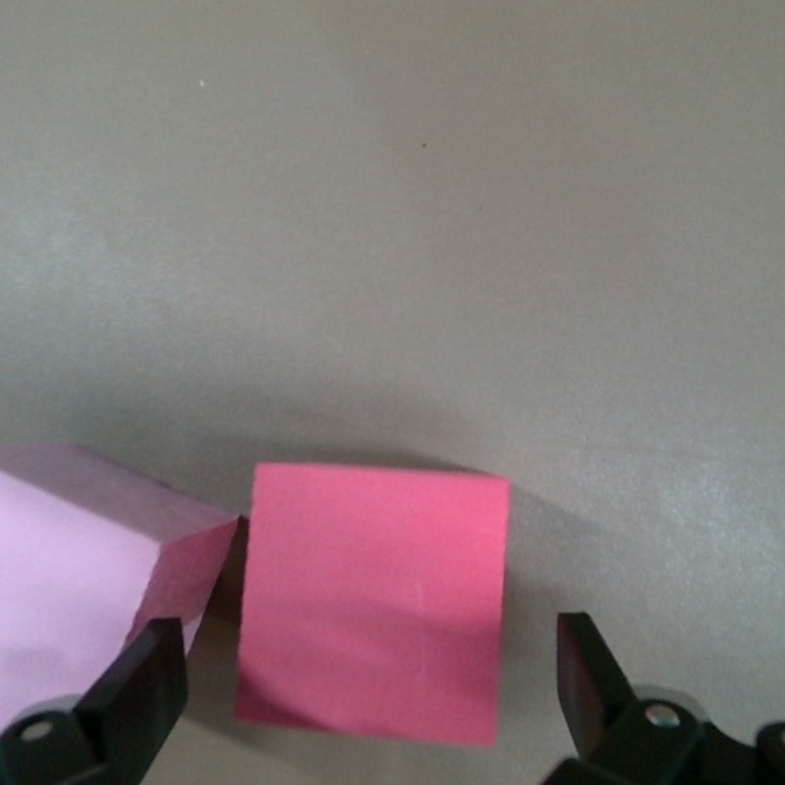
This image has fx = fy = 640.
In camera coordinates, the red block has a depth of 0.140 metres.
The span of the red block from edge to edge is 0.058 metres.
